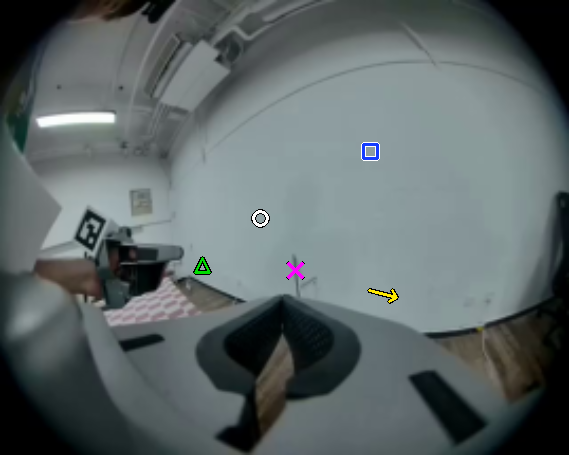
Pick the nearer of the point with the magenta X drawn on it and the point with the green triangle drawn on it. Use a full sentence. In the comparison between the point with the magenta X drawn on it and the point with the green triangle drawn on it, the closer to the camera is the point with the magenta X drawn on it.
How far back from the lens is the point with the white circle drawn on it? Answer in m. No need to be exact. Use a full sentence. The estimated depth of the point with the white circle drawn on it from the camera is 1.18m.
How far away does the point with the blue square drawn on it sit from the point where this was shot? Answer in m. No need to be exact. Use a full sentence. The point with the blue square drawn on it has a depth from the camera of 0.67m.
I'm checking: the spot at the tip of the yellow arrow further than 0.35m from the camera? yes
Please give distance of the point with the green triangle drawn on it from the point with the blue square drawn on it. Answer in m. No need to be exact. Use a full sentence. Going straight from the point with the green triangle drawn on it to the point with the blue square drawn on it covers 2.59m.
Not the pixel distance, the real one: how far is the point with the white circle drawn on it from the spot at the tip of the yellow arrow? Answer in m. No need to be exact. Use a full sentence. The distance separating the point with the white circle drawn on it and the spot at the tip of the yellow arrow is roughly 1.23m.
